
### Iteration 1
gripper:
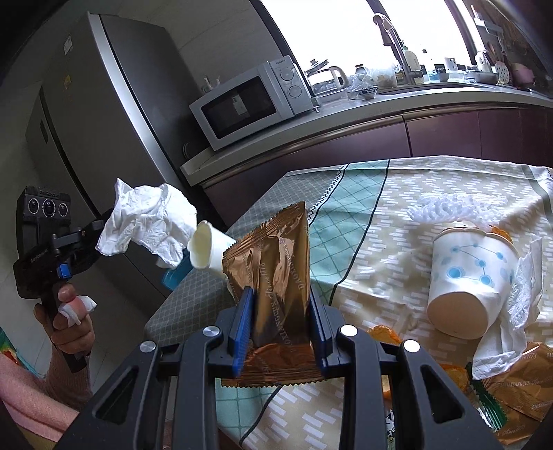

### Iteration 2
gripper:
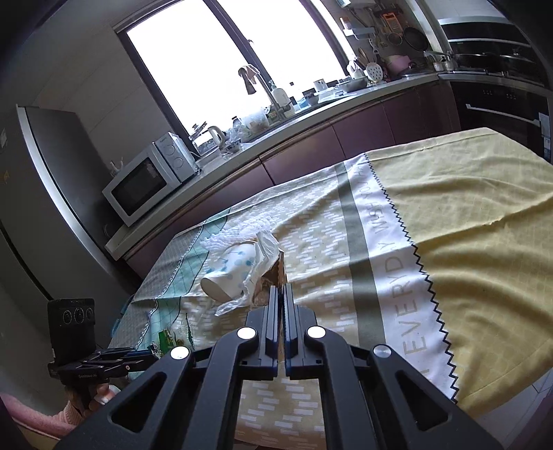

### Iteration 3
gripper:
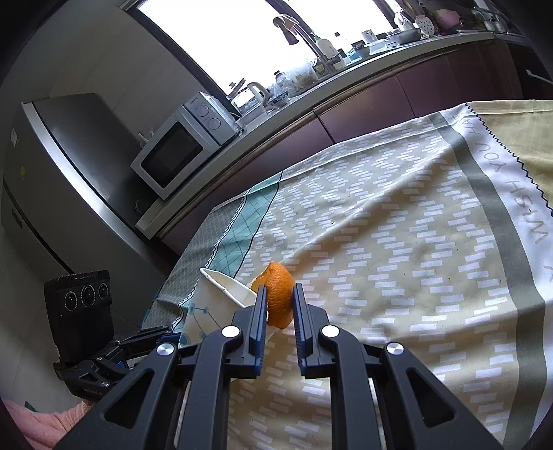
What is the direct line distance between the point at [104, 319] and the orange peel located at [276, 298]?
Estimated: 195 millimeters.

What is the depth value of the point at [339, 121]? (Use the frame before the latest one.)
Roughly 765 millimeters from the viewpoint.

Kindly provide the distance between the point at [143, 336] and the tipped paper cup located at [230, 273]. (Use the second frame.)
approx 235 millimeters

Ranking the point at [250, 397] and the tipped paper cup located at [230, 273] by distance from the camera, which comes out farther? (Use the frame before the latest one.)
It's the tipped paper cup located at [230, 273].

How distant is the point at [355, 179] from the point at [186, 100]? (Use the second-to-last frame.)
Roughly 1315 millimeters in a straight line.

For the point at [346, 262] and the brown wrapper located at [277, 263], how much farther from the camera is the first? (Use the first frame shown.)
I'd say 98 millimeters.

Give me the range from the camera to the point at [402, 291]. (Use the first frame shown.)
Close to 156 millimeters.

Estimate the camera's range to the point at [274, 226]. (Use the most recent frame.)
Depth: 279 millimeters.

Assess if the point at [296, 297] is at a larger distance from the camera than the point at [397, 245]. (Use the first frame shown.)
No.

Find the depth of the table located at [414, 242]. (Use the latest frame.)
It's roughly 135 millimeters from the lens.

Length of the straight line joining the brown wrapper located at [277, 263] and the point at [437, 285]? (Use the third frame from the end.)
Somewhere around 107 millimeters.

